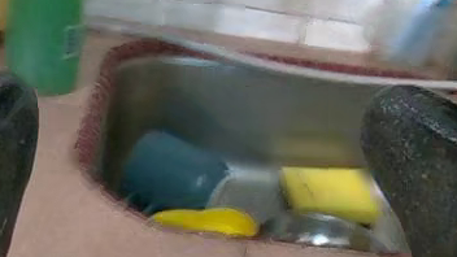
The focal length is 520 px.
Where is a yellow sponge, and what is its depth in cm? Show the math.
Pixel: (342, 192)
Endpoints: (284, 191), (376, 197)
Size in pixels = √((376 − 284)² + (197 − 191)²) = 92 px
Physical size ≈ 10.3 cm
Depth = focal length × physical size ÷ size in pixels = 520 × 10.3 ÷ 92 = 58.2 cm
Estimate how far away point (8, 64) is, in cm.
41.5
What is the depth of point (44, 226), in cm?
26.5
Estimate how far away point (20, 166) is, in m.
0.09
